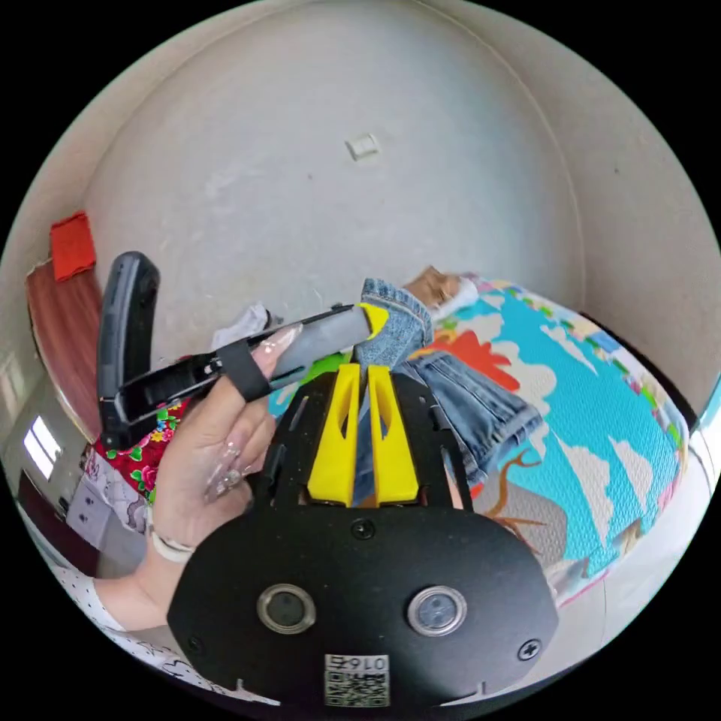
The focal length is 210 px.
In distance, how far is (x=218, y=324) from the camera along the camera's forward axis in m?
1.216

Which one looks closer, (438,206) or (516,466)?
(516,466)

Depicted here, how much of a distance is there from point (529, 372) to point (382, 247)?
3.096 feet

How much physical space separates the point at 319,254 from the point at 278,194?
1.358 ft

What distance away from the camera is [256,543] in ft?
0.129

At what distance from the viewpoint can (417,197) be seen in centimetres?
87.1

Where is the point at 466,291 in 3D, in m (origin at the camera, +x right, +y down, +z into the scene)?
(0.383, -0.287, 0.709)

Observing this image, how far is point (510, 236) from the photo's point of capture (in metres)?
0.973

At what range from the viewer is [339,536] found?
0.141 feet

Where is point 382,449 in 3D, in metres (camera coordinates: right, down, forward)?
(0.007, 0.029, 0.072)

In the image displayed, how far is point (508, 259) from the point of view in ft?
3.452

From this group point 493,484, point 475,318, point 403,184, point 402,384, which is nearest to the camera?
point 402,384

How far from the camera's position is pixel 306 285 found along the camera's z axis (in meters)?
1.123

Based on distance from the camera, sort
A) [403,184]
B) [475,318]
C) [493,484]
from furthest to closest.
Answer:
[403,184]
[475,318]
[493,484]

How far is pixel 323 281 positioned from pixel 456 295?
0.730m

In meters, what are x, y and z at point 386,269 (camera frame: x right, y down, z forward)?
(0.126, -0.543, 1.093)

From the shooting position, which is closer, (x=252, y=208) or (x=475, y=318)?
(x=475, y=318)

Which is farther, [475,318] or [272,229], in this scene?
[272,229]

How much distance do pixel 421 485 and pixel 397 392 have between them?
0.149 feet

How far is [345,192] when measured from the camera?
85.3 cm

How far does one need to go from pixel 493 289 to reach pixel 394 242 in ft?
1.848

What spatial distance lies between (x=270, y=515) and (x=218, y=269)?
1437 millimetres

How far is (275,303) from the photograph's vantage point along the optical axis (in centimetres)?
117.1
